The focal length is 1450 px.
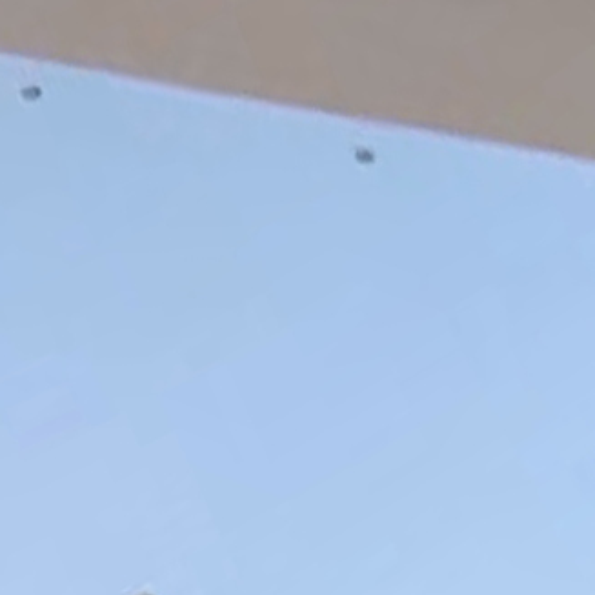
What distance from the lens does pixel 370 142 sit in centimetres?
73.7

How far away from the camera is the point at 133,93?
771mm

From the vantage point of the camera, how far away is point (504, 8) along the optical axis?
97.6 cm

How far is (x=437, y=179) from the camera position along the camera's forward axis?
73.1cm

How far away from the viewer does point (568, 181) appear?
718 millimetres

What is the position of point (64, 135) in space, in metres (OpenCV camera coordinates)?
(-0.122, -0.086, 0.769)

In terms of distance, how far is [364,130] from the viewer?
0.739 m

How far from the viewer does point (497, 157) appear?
73.1cm

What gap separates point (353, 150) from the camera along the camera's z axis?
73.7 cm

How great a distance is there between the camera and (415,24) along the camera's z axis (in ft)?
3.464
